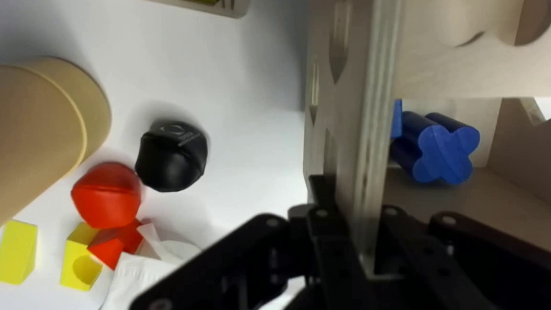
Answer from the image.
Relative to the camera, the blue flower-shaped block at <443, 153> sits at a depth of 9.4 inches.
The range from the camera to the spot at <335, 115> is 5.3 inches.
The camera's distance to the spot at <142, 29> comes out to 10.9 inches.
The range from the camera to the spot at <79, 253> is 13.1 inches.
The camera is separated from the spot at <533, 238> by 7.4 inches.
